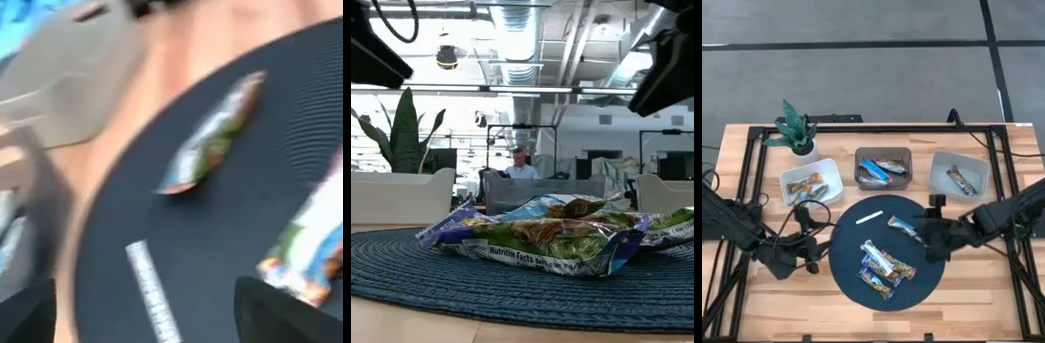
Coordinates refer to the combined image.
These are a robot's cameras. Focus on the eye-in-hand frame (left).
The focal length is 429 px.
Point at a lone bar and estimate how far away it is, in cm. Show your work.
Pixel: (213, 132)
Edges: (200, 124), (228, 148)
Size in the image = sqrt((228 - 200)**2 + (148 - 124)**2) = 37 px
Real size ~ 3.1 cm
Depth = focal length * real size / size in the image = 429 * 3.1 / 37 = 35.9 cm
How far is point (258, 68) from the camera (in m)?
0.397
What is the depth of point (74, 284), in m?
0.357
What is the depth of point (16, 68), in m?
0.550
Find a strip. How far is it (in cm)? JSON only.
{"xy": [153, 296], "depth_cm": 30.5}
